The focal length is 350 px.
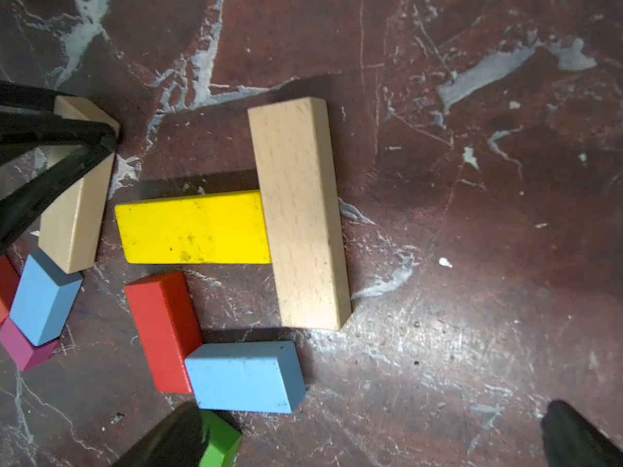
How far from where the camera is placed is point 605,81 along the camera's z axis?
0.095 meters

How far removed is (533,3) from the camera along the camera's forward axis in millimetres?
100

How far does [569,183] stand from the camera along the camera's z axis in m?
0.106

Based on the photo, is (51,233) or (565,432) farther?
(51,233)

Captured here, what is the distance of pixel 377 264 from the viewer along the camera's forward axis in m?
0.150

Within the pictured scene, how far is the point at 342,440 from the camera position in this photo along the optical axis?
18.2 cm

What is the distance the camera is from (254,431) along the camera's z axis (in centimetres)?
21.2

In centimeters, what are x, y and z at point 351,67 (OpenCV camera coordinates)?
(1.6, -6.2, 13.5)

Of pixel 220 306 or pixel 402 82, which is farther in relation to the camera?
pixel 220 306

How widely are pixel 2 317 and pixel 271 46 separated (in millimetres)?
265

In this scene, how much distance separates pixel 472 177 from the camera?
12.1 cm

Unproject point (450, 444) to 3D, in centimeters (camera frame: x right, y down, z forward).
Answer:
(6.4, 9.0, 15.2)

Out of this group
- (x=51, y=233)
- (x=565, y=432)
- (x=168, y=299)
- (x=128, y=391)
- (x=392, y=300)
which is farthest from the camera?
(x=128, y=391)

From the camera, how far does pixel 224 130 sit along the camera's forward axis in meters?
0.172

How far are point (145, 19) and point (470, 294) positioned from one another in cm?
19.1

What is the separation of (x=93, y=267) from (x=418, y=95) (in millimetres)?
223

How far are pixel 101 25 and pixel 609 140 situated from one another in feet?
0.767

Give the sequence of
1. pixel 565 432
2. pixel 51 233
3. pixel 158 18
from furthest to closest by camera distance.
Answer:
pixel 51 233, pixel 158 18, pixel 565 432

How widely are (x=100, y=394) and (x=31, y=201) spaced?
155 mm

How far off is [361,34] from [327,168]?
5.0cm

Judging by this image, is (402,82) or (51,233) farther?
(51,233)

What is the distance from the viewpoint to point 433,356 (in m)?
0.147

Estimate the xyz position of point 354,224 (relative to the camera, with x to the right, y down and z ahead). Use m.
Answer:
(0.020, -0.004, 0.151)
